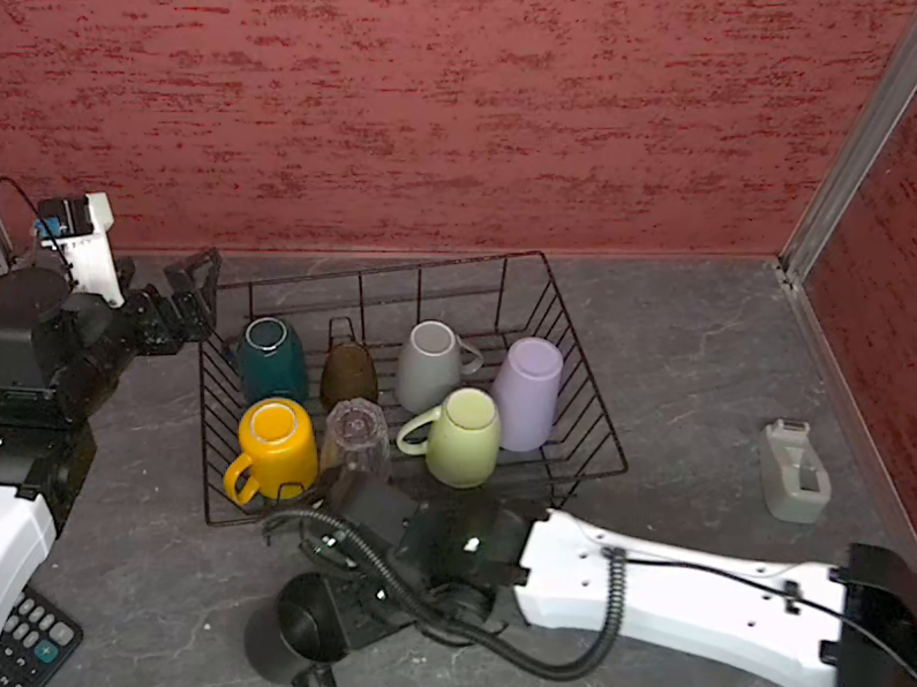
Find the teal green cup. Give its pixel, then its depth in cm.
(270, 357), 95.1 cm
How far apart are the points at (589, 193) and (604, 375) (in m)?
0.262
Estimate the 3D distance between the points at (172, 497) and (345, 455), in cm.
22.5
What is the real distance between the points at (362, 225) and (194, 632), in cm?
61.9
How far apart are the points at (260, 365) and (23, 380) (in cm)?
41.3
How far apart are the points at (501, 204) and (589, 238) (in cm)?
16.2
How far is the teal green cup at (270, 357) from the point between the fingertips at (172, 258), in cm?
22.4
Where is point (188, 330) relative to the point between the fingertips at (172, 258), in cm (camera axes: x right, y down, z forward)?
2.8, 6.6, -6.5
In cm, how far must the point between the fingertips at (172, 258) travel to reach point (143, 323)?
10.2
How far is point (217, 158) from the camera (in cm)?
113.5
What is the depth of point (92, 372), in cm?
62.9
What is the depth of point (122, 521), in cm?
96.4
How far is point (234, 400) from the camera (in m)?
1.031
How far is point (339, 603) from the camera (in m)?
0.683
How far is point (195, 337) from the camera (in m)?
0.697
